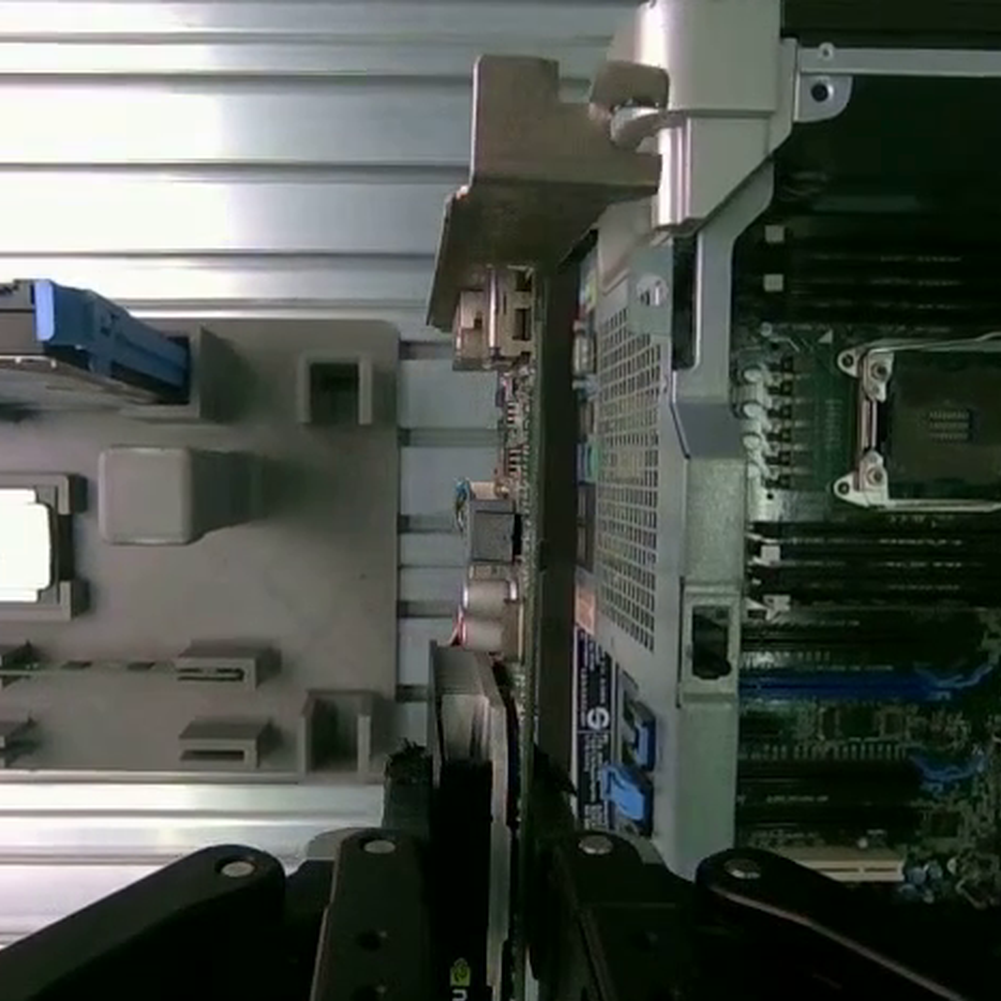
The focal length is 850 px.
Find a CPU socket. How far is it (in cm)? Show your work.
Location: (952, 412)
Endpoints: (944, 341), (944, 509)
Span in the image = 509 - 341 = 168 px
Real span ≈ 7.4 cm
Distance from the camera = focal length · real span / span in the image = 850 · 7.4 / 168 = 37.4 cm
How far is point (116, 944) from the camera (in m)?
0.082
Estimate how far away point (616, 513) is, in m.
0.303
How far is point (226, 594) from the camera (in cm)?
38.8
